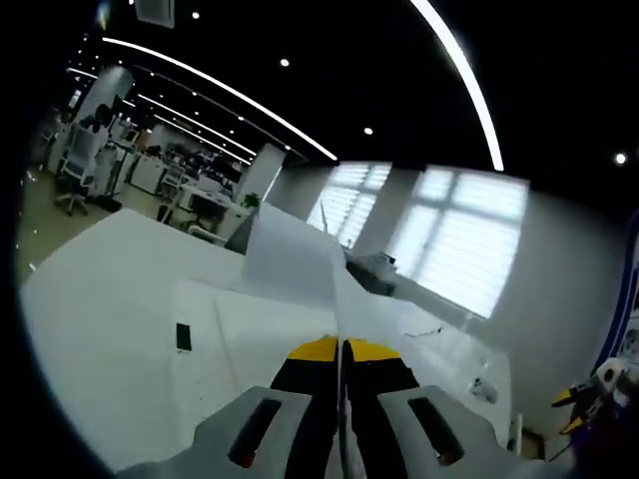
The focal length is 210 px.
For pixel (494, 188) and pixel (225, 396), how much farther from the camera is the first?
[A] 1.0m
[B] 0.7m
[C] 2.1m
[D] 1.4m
C

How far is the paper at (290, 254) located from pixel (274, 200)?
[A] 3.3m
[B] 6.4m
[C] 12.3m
B

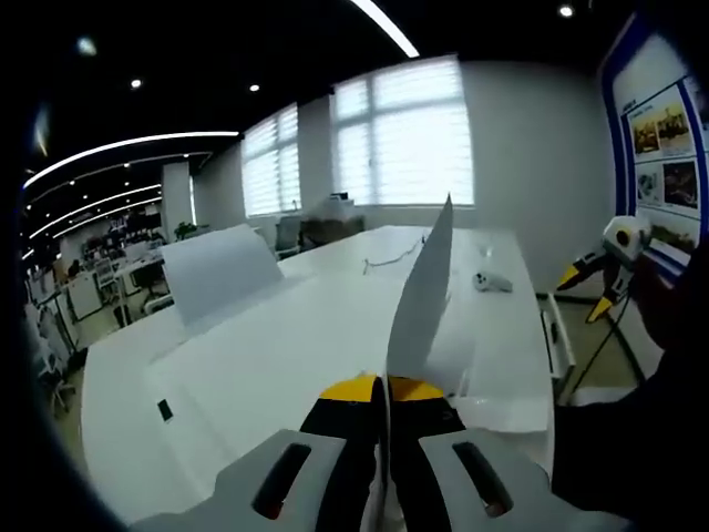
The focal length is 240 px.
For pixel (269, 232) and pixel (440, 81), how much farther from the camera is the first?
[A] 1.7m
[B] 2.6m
A

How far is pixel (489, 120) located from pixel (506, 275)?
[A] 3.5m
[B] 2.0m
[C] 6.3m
B

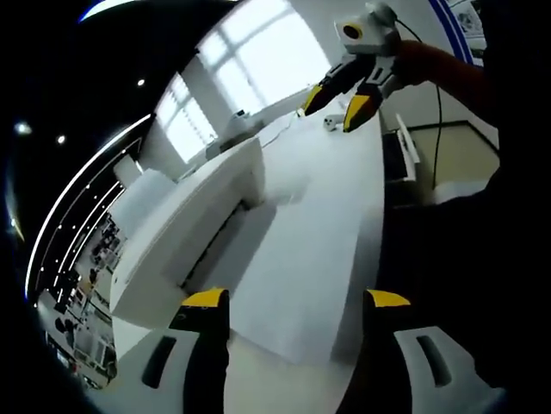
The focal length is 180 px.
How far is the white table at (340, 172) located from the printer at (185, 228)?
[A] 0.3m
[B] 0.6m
A

